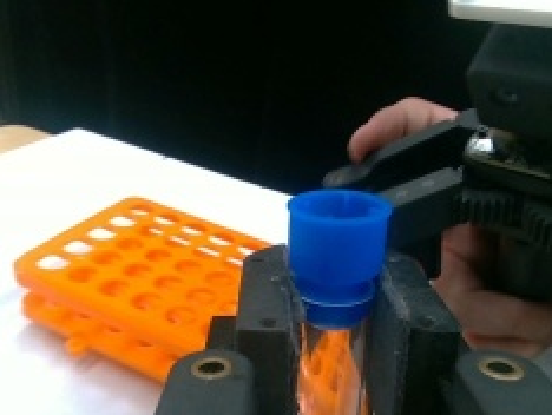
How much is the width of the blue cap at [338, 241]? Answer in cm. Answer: 1.7cm
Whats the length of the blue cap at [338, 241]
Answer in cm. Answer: 2.7cm
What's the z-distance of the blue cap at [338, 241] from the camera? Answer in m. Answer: 0.089m
